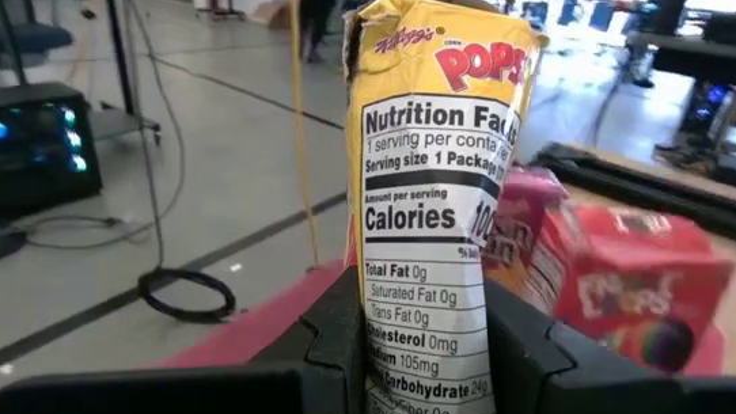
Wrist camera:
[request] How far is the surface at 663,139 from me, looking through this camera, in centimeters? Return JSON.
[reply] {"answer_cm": 324.4}
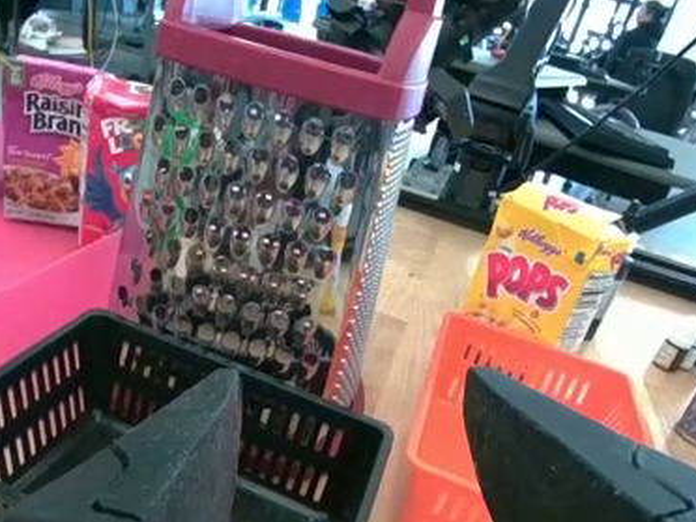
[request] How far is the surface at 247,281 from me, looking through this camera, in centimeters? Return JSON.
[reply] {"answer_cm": 27.1}
